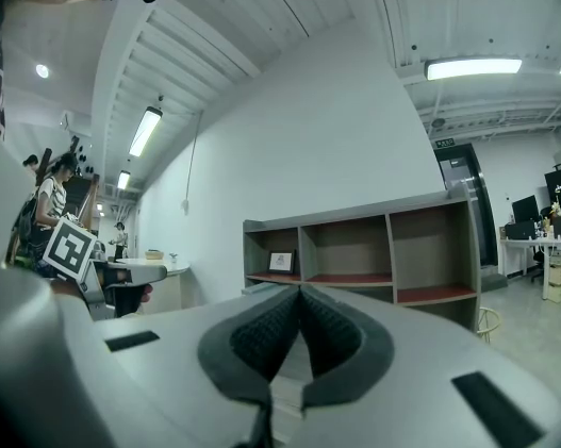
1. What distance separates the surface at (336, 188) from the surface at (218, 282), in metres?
That's roughly 1.013 metres.
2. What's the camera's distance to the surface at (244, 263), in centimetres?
74.7 centimetres or so.
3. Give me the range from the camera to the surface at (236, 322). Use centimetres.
I'd say 6.6 centimetres.
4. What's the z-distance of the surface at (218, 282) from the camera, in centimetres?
112.0 centimetres.
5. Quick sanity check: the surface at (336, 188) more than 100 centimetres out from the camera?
No
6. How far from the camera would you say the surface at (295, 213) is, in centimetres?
Looks like 76.9 centimetres.
